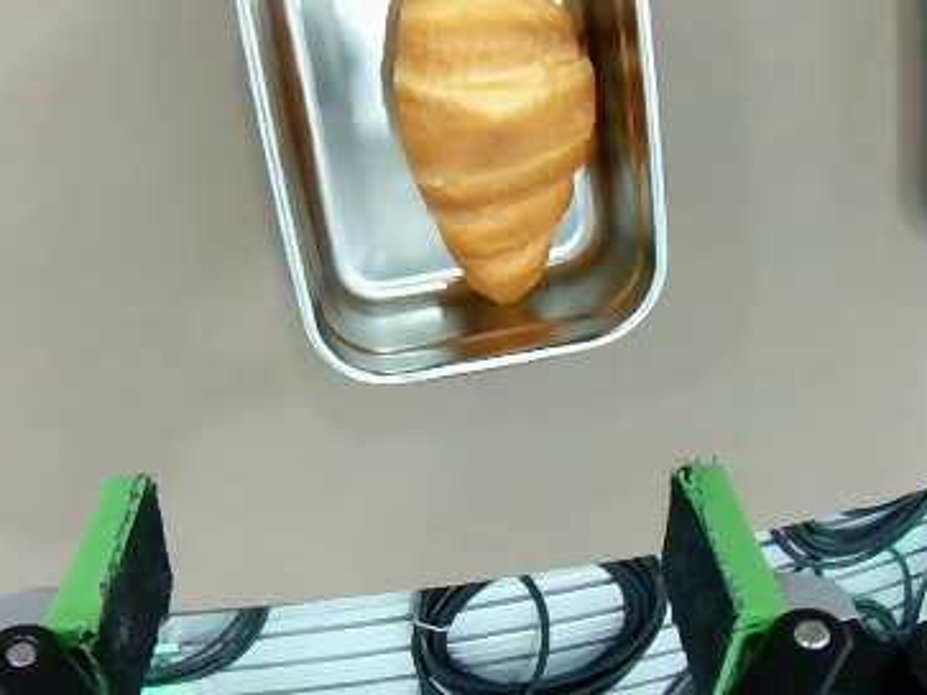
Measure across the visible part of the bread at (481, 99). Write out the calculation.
Actual size ~ 6.7 cm
Opposite edges: (394, 99), (593, 99)
Size in the image = 593 - 394 = 199 px
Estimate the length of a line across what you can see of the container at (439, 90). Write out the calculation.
Actual size ~ 12.8 cm
Opposite edges: (258, 121), (651, 55)
Size in the image = sqrt((651 - 258)**2 + (121 - 55)**2) = 399 px
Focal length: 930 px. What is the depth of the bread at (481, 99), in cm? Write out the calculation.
Depth = focal length * actual size / size in the image = 930 * 6.7 / 199 = 31.3 cm
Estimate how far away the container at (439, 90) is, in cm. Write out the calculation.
Depth = focal length * actual size / size in the image = 930 * 12.8 / 399 = 29.8 cm
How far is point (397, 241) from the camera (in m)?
0.359
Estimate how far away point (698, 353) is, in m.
0.387
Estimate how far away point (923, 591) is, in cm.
65.1
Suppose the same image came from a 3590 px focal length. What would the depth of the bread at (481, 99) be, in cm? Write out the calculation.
Depth = focal length * actual size / size in the image = 3590 * 6.7 / 199 = 120.9 cm
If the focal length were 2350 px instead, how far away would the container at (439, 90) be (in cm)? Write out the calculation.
Depth = focal length * actual size / size in the image = 2350 * 12.8 / 399 = 75.4 cm
